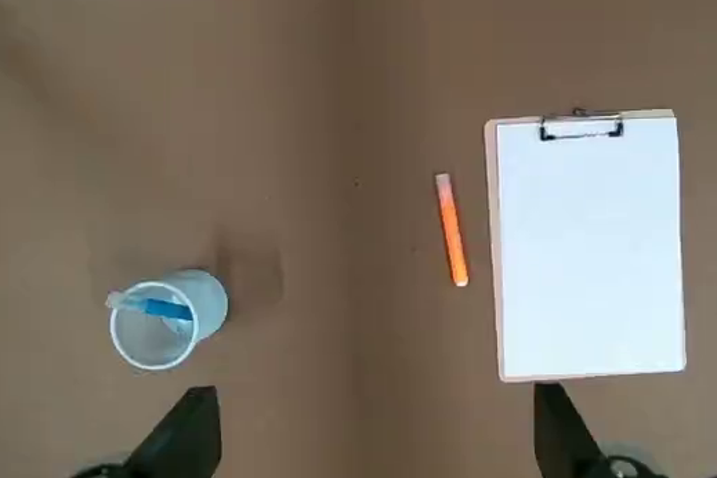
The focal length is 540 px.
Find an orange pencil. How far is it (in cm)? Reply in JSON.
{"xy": [449, 231], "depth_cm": 62.5}
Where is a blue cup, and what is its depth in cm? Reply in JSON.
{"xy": [203, 301], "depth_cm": 56.7}
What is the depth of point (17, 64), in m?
0.62
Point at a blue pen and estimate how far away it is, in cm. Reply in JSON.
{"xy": [169, 310], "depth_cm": 55.3}
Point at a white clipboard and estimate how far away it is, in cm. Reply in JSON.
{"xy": [590, 246], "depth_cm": 62.8}
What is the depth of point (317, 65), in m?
0.62
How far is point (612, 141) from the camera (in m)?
0.62
